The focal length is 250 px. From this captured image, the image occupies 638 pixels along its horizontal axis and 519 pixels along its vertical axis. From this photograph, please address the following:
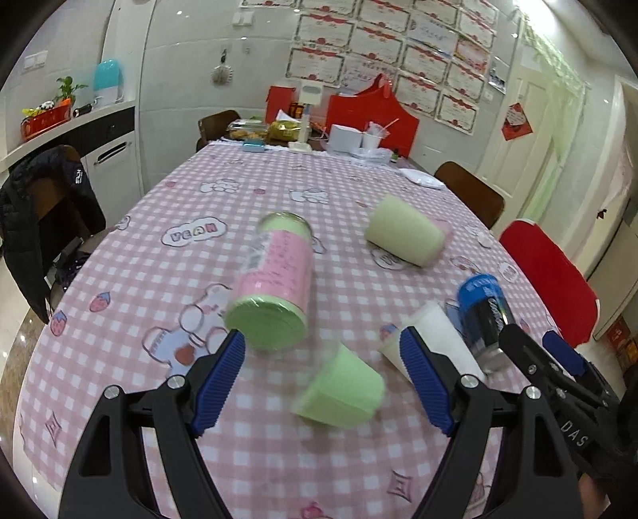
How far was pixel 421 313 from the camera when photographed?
18.7 cm

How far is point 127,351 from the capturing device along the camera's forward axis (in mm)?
164

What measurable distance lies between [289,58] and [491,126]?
48.55 inches

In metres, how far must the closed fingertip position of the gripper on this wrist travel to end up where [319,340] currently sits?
0.10

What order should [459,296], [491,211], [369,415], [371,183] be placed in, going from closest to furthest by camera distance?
[369,415], [459,296], [371,183], [491,211]

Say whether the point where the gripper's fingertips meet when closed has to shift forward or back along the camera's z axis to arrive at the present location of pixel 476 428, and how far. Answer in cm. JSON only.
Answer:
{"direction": "back", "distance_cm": 8.1}

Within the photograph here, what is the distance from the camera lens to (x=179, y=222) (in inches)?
12.72

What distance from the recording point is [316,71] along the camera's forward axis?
0.91 metres

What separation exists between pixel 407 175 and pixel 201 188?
23.98 inches

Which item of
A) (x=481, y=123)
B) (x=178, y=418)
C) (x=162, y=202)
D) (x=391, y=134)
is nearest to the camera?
(x=178, y=418)

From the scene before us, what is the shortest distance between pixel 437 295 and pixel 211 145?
2.328 feet

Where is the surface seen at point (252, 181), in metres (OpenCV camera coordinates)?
(-0.139, -0.175, 0.468)

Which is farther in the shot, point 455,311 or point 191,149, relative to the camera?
point 191,149

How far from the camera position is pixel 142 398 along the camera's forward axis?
0.06 meters

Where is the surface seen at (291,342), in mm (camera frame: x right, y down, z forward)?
(-24, 63, 199)

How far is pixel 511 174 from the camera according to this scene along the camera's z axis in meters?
1.64

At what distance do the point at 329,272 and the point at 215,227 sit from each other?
17.4 centimetres

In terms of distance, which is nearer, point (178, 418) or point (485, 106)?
point (178, 418)

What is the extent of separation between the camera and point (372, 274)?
0.32 m

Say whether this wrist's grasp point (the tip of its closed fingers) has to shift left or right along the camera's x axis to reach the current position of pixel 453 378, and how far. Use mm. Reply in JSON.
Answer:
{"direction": "right", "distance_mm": 49}

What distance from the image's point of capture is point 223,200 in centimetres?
38.9

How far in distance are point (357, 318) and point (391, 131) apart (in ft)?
3.24

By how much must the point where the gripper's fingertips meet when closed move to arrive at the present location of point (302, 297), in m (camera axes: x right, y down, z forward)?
(-0.015, -0.010, 0.065)

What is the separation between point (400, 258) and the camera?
1.195ft

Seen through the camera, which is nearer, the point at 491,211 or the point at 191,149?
the point at 491,211

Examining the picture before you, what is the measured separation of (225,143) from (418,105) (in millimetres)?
1008

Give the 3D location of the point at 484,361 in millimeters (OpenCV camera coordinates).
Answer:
(170, 98, 201)
